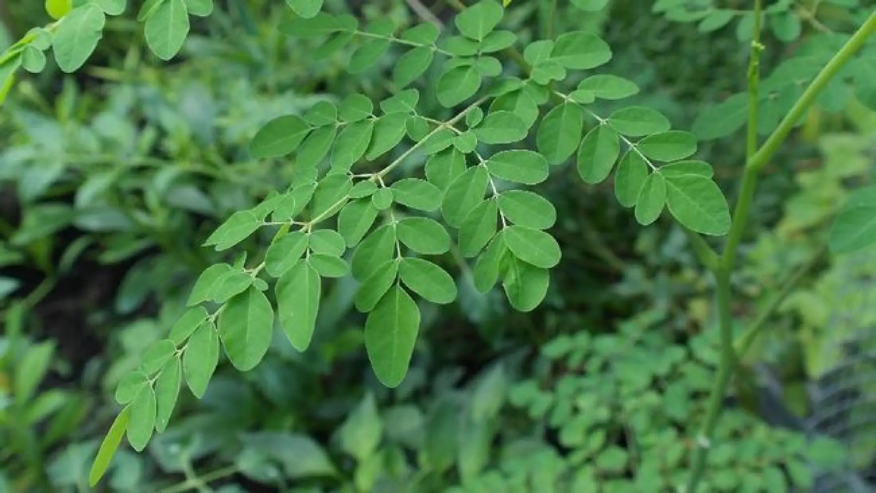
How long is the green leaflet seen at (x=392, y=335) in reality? 23 mm
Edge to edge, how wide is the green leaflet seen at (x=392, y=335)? 12 mm
